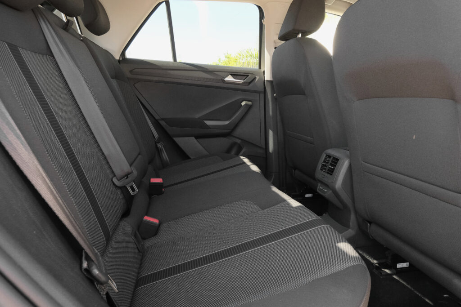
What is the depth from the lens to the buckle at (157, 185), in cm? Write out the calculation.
Opposite edges: (156, 177), (156, 195)
True size across the line of sight: about 6.6 cm
Size in the image = 195 - 177 = 18 px
Focal length: about 290 px
Distance = focal length * true size / size in the image = 290 * 6.6 / 18 = 106.3 cm
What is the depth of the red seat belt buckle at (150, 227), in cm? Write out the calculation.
Opposite edges: (152, 217), (145, 239)
True size across the line of sight: about 6.4 cm
Size in the image = sqrt((152 - 145)^2 + (239 - 217)^2) = 23 px
Distance = focal length * true size / size in the image = 290 * 6.4 / 23 = 80.7 cm
